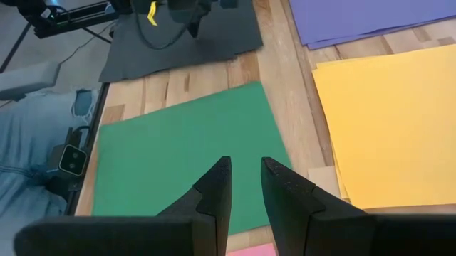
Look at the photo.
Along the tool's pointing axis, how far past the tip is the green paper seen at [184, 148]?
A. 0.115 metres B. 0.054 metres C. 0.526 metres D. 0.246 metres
D
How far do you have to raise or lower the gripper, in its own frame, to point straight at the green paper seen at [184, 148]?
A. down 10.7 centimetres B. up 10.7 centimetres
A
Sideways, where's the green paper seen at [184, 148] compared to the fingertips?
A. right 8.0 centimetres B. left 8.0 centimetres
B
